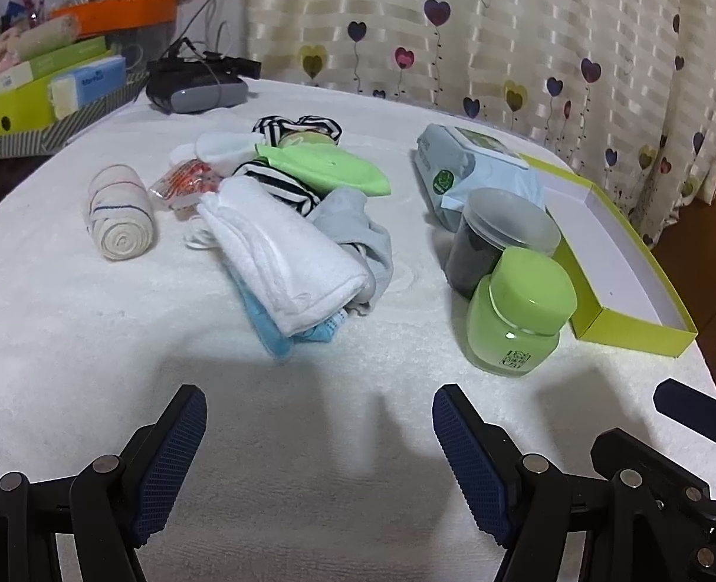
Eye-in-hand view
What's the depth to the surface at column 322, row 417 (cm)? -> about 16.3 cm
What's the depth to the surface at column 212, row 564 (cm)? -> about 10.3 cm
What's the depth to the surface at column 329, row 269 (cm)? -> about 16.0 cm
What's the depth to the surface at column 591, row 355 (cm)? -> about 22.6 cm
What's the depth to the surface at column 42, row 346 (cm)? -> about 14.7 cm
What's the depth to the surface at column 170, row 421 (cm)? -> about 8.4 cm
